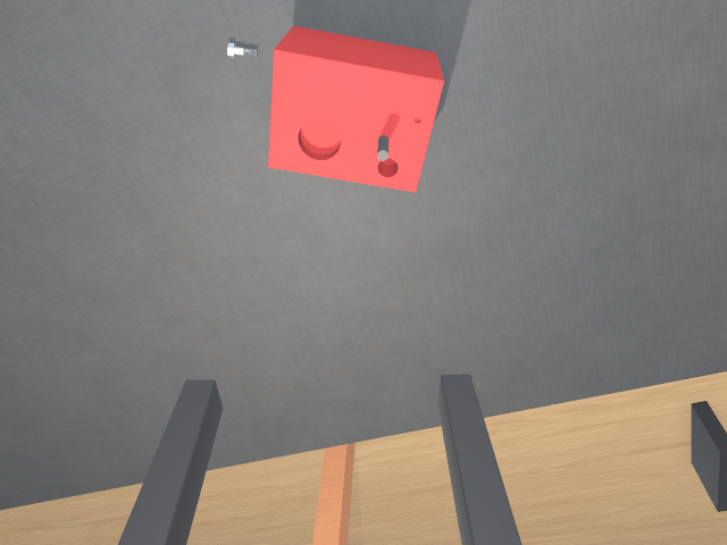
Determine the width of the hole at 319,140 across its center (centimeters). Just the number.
3
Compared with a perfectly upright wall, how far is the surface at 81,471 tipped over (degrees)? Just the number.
90
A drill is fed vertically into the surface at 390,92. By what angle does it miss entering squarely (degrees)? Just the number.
0
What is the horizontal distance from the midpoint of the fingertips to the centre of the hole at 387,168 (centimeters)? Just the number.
5
